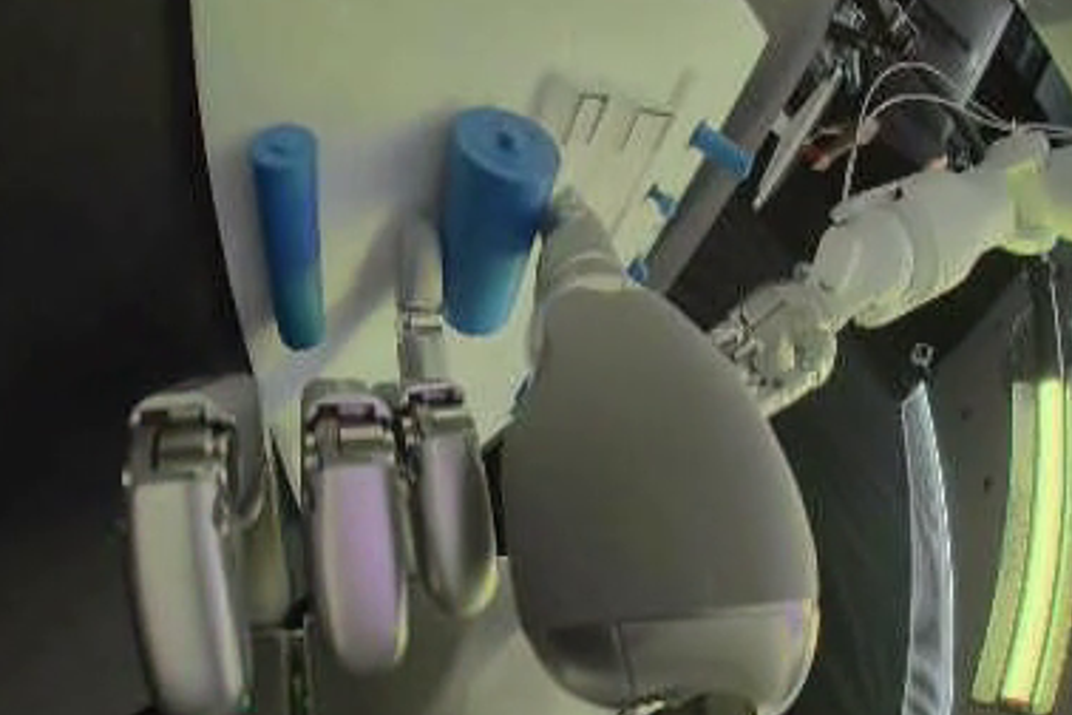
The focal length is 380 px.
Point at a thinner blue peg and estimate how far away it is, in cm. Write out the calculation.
Pixel: (287, 234)
Edge pixels: (283, 125), (292, 347)
Size in the image = sqrt((292 - 283)^2 + (347 - 125)^2) = 222 px
Actual size ≈ 4.7 cm
Depth = focal length * actual size / size in the image = 380 * 4.7 / 222 = 8.0 cm
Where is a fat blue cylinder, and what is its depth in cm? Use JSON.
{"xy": [492, 208], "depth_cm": 10.8}
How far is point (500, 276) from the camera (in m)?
0.128
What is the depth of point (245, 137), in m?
0.068
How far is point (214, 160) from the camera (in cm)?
6.5
